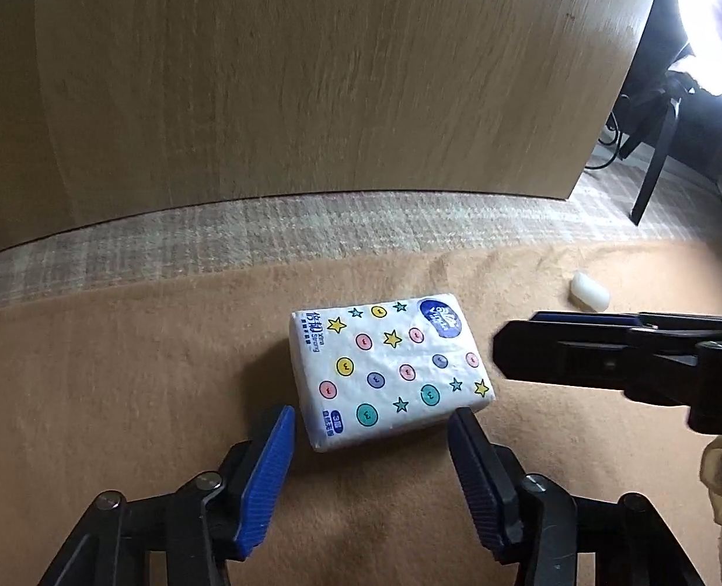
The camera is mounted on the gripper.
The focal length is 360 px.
- how far away is the point at (129, 189) from the camera in this shot
In cm, please.
- 16.3 cm
- How far does the camera sit from the point at (286, 277)? In cm, please.
- 17.3 cm
- Is the point at (616, 393) set back farther from the camera than the point at (171, 363)?
- Yes
- The point at (185, 246) closer than 9 cm to the lens?
- No
- Estimate the camera's range to the point at (326, 544). In cm, please.
- 11.2 cm
